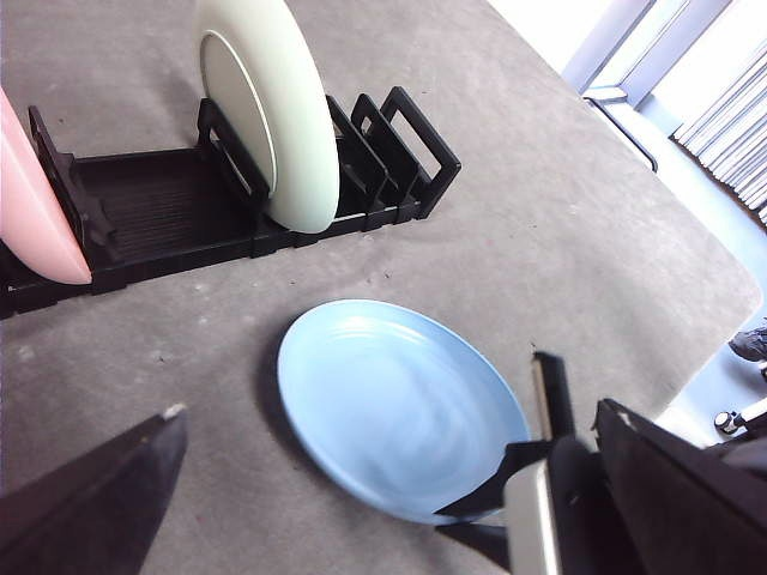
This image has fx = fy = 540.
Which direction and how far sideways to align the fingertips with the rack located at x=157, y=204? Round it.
left 8 inches
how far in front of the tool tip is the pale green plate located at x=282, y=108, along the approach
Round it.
10 inches
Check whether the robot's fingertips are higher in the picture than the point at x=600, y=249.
no
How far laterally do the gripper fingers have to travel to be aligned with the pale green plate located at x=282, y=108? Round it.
left 3 inches
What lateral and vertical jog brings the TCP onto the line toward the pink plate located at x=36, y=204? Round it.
left 7 inches, up 1 inch
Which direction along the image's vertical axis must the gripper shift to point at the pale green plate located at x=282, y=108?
up
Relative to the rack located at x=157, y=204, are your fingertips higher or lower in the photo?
lower
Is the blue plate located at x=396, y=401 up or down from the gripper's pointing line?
down
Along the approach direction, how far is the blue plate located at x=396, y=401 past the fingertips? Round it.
10 inches
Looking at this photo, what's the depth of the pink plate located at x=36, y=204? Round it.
10 inches
